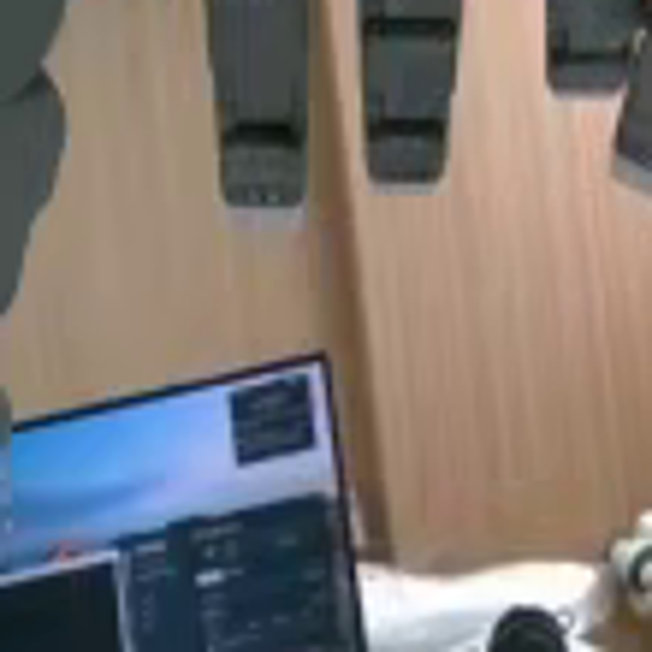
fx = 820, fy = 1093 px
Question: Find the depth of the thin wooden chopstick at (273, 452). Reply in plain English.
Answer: I can't answer that: there isn't a thin wooden chopstick in the photo.

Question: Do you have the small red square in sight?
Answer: No

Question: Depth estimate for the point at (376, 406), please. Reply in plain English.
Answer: Looks like 264 centimetres.

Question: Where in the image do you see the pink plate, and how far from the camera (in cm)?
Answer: There isn't a pink plate in this view.

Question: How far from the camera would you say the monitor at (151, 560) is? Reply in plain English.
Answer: 106 centimetres, roughly.

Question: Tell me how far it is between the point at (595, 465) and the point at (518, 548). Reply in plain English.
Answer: ~36 centimetres

